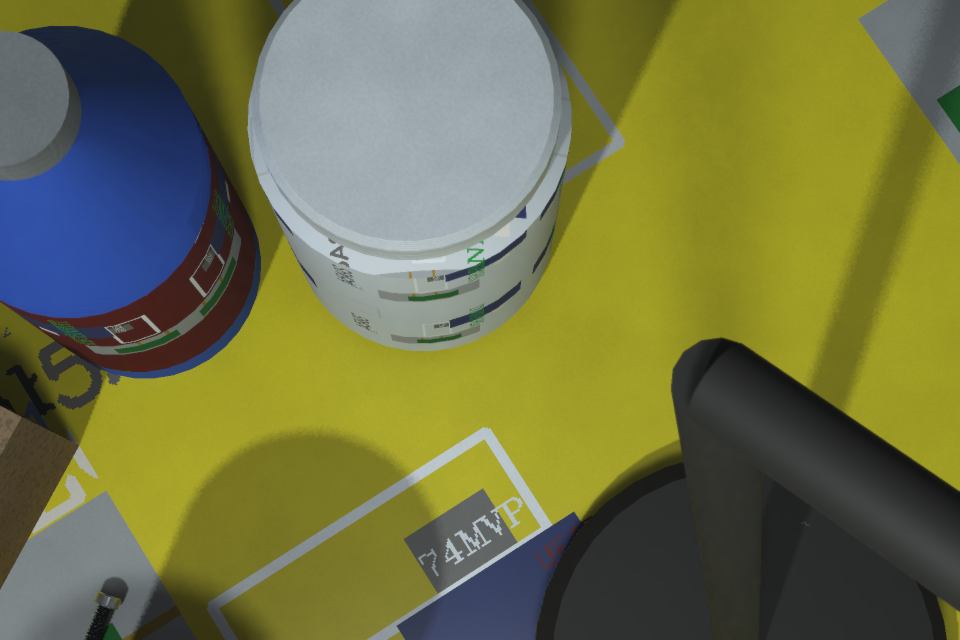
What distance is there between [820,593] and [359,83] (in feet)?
0.70

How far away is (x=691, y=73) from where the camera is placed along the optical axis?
607 millimetres

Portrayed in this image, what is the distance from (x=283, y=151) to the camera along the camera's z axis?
454mm

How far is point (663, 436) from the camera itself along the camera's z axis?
23.15 inches

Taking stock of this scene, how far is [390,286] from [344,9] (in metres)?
0.07

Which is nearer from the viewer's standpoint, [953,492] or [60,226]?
[953,492]

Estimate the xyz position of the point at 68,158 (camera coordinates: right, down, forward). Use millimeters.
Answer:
(-92, -36, 430)

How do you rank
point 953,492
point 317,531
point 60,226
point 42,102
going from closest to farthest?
point 953,492 → point 42,102 → point 60,226 → point 317,531

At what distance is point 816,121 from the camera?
0.60 m

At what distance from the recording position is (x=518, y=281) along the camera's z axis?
0.54 m

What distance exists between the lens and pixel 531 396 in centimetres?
59.0

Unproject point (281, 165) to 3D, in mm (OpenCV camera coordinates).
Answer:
(-47, -36, 453)

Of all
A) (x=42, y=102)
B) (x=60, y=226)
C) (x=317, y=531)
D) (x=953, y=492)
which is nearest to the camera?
(x=953, y=492)

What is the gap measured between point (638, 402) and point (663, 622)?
0.07 meters

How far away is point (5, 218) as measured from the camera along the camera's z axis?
43.9 cm

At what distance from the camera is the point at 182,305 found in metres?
0.51

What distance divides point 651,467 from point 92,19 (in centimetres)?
22.6

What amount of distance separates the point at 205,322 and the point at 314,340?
5.3 cm

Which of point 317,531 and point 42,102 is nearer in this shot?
point 42,102

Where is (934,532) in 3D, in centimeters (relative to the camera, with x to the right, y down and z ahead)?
(5.3, 2.5, 22.4)

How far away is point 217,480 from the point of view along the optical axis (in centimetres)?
58.6

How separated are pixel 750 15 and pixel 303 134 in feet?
0.68
